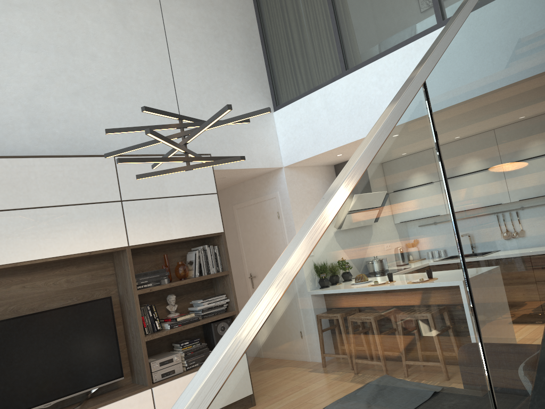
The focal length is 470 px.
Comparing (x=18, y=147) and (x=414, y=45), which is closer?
(x=18, y=147)

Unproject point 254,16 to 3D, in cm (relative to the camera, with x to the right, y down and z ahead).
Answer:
(-23, -240, 601)

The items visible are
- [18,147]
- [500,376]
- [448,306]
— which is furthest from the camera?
[18,147]

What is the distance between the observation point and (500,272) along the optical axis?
1.05 m

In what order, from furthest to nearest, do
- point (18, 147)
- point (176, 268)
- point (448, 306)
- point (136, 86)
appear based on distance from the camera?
point (136, 86) > point (176, 268) > point (18, 147) > point (448, 306)

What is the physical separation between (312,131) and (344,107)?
520mm

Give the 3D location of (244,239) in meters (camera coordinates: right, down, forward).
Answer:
(-0.39, 0.48, 6.53)

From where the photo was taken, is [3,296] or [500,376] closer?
[500,376]

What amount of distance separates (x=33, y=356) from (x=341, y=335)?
11.7 ft

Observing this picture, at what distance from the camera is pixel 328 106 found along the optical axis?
5.24 m

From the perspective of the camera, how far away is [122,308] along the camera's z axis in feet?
13.6

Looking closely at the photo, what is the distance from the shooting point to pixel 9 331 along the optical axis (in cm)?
347

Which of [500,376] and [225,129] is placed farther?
[225,129]

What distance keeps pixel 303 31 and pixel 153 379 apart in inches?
159

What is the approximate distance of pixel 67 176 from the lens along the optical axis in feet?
12.3

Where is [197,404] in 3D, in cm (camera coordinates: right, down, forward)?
(-8, 21, 51)

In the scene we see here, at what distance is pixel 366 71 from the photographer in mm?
4824

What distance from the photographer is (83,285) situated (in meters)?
4.00

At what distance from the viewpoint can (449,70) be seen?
1.07m

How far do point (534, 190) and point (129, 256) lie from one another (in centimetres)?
336

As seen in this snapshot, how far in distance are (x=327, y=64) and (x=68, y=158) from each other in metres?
2.94

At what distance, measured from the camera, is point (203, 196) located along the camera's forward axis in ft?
15.0

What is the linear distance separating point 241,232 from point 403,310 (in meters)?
5.83
